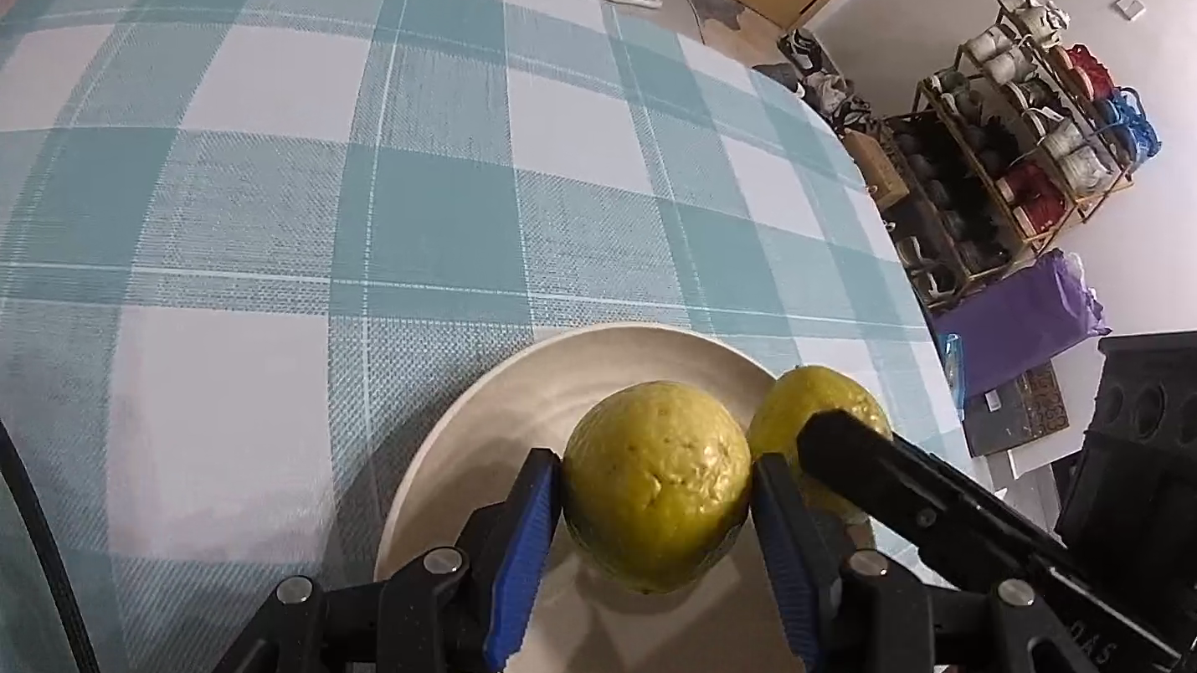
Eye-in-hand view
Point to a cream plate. (x=468, y=442)
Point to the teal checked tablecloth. (x=334, y=141)
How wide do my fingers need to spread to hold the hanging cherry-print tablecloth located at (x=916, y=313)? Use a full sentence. The camera can't see the hanging cherry-print tablecloth from here.
